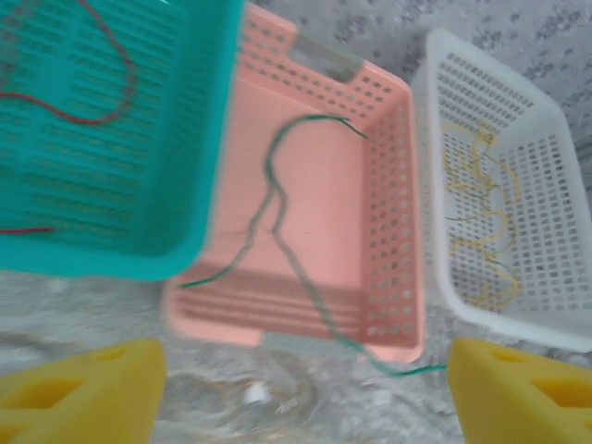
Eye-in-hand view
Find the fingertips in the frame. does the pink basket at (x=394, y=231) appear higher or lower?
higher
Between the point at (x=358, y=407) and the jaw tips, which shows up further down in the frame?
the point at (x=358, y=407)
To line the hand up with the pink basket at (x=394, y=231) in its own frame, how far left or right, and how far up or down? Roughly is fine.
right 9 cm; down 9 cm
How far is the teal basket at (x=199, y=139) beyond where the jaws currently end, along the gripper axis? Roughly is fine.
approx. 18 cm
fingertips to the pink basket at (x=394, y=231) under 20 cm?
no
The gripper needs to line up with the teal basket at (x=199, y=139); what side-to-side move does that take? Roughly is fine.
left 7 cm
